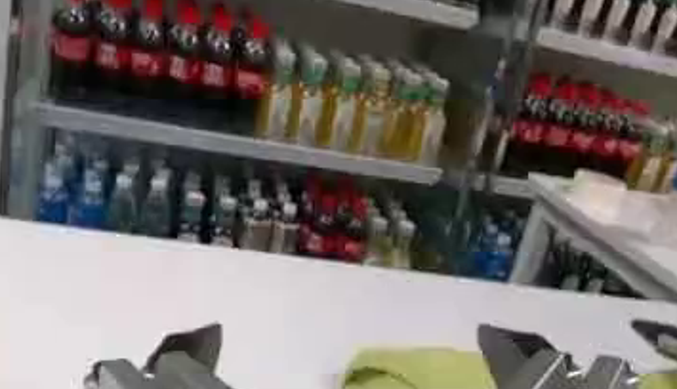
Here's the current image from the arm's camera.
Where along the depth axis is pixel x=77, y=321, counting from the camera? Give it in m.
0.48m

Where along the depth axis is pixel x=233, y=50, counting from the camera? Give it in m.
1.32m

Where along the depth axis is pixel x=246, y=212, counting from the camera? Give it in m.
1.42m

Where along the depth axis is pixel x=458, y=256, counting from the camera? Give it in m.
1.46m

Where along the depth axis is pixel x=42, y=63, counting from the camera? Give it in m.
1.23m

